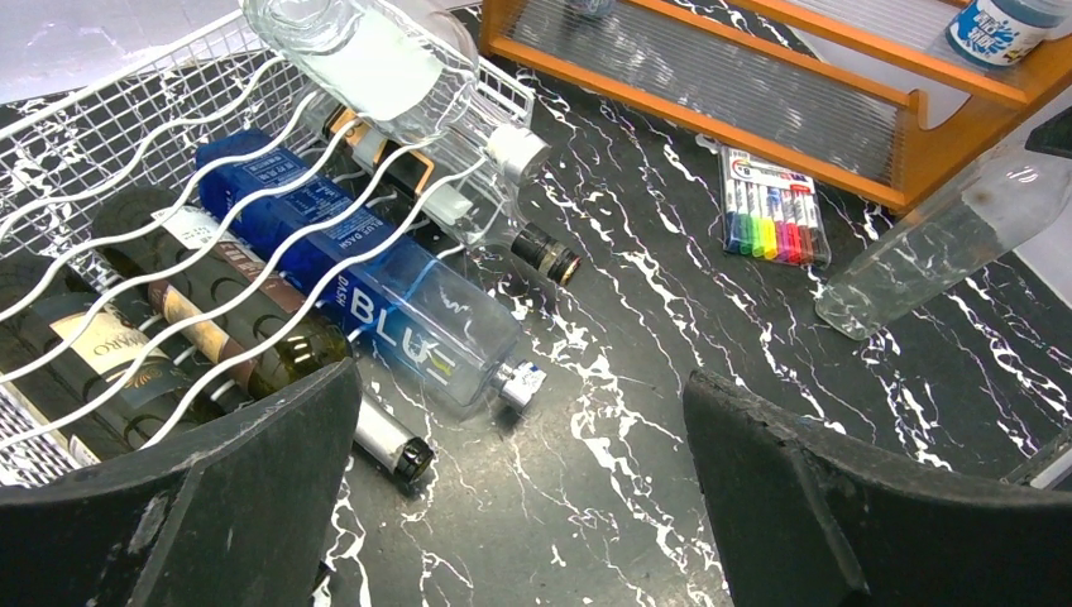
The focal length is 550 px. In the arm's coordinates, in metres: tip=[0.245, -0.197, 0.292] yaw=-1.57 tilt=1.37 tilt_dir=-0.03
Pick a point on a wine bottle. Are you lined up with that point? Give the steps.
Wine bottle: pixel (470, 208)
Where the gripper would land if lowered straight down: (461, 516)
Offset right in the image ≈ -0.008 m
Offset up in the image ≈ 0.241 m
Image right, in the arm's axes = (cos(yaw), sin(yaw)) = (cos(-1.57), sin(-1.57)) = (0.001, -1.000)
Image up, in the arm's axes = (-sin(yaw), cos(yaw)) = (1.000, 0.001)
Move = offset right × image right + offset up × image up = -0.008 × (0.001, -1.000) + 0.241 × (1.000, 0.001) = (0.241, 0.008) m
New position = tip + move = (0.245, -0.197) + (0.241, 0.008) = (0.486, -0.189) m
Length of the move = √(0.241² + 0.008²) = 0.241 m
Lined up (within 0.02 m)? 0.241 ≥ 0.02, so no
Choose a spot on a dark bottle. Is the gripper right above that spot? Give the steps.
Dark bottle: pixel (68, 382)
Where the gripper would land if lowered straight down: (461, 516)
Offset right in the image ≈ -0.243 m
Offset up in the image ≈ 0.060 m
Image right, in the arm's axes = (cos(yaw), sin(yaw)) = (cos(-1.57), sin(-1.57)) = (0.001, -1.000)
Image up, in the arm's axes = (-sin(yaw), cos(yaw)) = (1.000, 0.001)
Move = offset right × image right + offset up × image up = -0.243 × (0.001, -1.000) + 0.060 × (1.000, 0.001) = (0.060, 0.243) m
New position = tip + move = (0.245, -0.197) + (0.060, 0.243) = (0.305, 0.046) m
Length of the move = √(0.060² + 0.243²) = 0.250 m
Lined up (within 0.02 m)? 0.250 ≥ 0.02, so no
